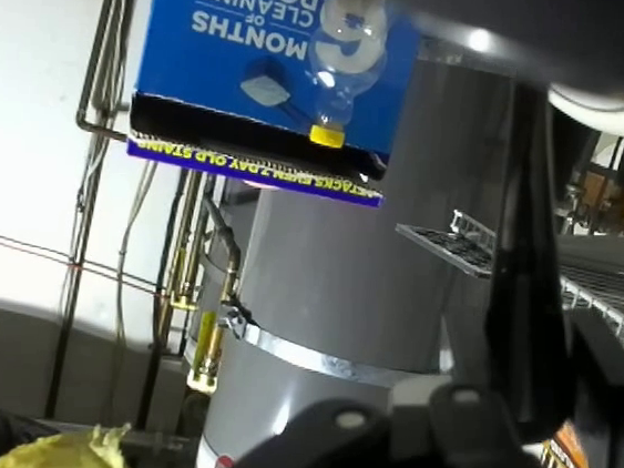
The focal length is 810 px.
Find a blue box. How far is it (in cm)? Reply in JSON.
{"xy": [279, 44], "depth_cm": 89.1}
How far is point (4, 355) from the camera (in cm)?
244.4
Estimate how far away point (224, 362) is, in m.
1.55
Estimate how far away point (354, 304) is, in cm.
137.3
